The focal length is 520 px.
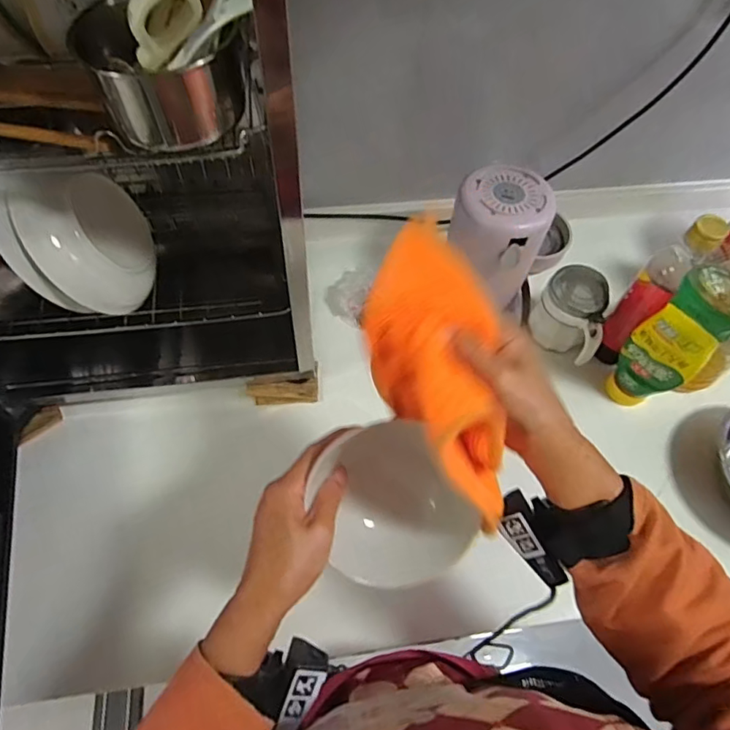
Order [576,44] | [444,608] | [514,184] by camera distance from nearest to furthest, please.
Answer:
[444,608]
[514,184]
[576,44]

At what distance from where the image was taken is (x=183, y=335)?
762 millimetres

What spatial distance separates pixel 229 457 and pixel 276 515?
320mm

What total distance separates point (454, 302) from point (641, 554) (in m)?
0.20

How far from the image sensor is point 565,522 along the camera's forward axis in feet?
1.20

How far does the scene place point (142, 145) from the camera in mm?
385

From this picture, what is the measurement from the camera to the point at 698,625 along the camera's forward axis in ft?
1.03

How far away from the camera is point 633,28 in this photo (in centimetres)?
68.8

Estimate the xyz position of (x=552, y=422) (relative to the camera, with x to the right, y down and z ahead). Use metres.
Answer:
(0.125, 0.039, 0.346)

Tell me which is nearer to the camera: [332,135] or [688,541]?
[688,541]

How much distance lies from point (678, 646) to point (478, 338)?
0.23 meters

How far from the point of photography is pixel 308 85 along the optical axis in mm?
698

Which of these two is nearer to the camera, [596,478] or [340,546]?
[596,478]

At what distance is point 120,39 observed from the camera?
1.175 ft

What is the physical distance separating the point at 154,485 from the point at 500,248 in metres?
0.51

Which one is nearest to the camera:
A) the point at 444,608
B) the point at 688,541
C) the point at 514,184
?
the point at 688,541

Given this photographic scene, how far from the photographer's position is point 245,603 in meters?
0.33

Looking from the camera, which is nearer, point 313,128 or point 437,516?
point 437,516

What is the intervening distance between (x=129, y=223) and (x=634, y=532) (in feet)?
1.86

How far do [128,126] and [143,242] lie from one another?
0.767 feet

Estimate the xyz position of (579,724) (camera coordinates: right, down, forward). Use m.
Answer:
(0.109, 0.183, 0.261)

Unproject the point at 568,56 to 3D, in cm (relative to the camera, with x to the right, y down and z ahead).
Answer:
(29.1, -44.0, 74.4)

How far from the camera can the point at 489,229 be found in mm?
625
